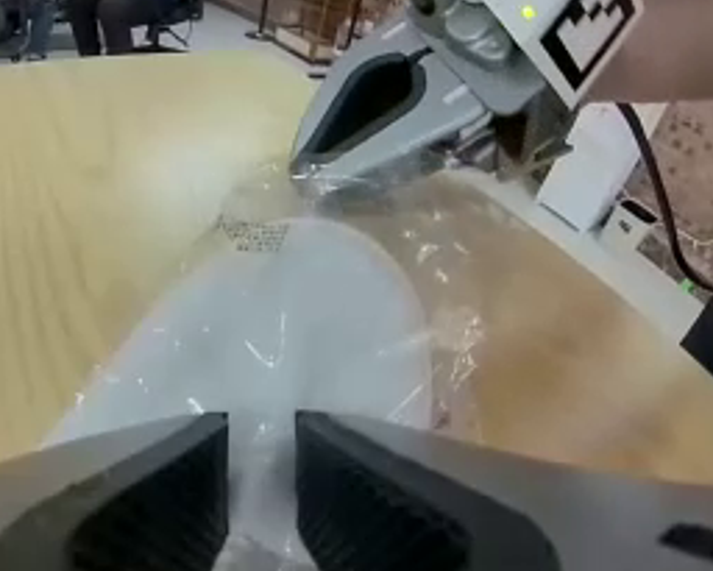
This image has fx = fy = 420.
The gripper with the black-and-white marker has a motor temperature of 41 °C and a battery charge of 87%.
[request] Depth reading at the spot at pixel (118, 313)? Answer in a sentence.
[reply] The spot at pixel (118, 313) sits about 15.7 cm away.
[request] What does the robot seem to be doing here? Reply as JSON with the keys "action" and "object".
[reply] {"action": "handling with two grippers", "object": "clear plastic packaging with something white inside"}
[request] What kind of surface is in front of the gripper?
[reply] A light wood-look tabletop
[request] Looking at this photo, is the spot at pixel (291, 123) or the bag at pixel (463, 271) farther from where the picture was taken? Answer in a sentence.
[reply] That would be the spot at pixel (291, 123).
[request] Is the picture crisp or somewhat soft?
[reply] Somewhat soft and blurry
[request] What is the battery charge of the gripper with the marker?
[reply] The gripper's battery charge is 87%.
